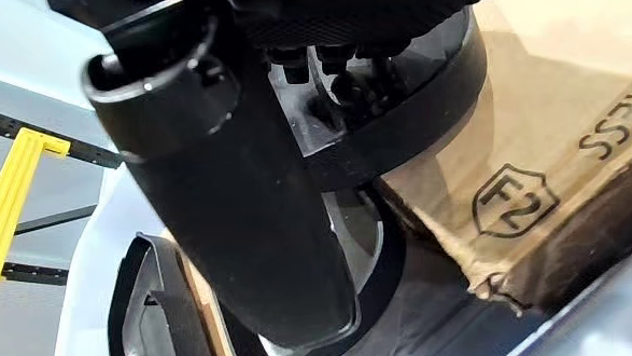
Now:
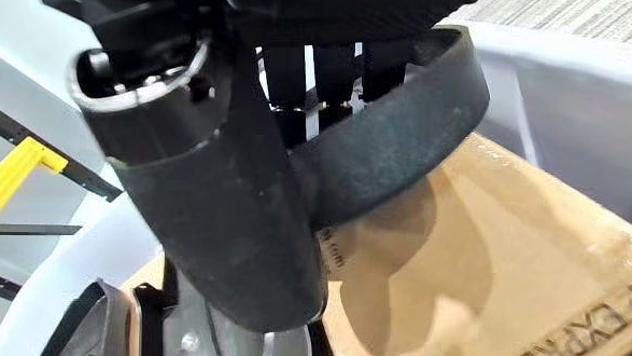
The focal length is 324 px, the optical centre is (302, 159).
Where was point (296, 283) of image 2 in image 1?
on the gripper
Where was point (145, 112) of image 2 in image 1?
on the gripper
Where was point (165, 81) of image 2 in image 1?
moved
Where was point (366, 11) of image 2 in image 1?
on the gripper
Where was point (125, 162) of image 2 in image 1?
on the gripper
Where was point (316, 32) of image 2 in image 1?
on the gripper
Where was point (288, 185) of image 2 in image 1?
on the gripper
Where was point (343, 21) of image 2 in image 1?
on the gripper
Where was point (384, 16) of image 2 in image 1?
on the gripper
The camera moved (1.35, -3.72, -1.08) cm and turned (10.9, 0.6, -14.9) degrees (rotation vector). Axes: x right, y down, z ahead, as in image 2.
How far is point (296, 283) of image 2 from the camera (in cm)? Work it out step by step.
Match in image 1: it moves with the camera, so can't triangulate
Estimated depth ~ 8.5 cm
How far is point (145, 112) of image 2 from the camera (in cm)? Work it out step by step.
Match in image 1: it moves with the camera, so can't triangulate
Estimated depth ~ 5.6 cm
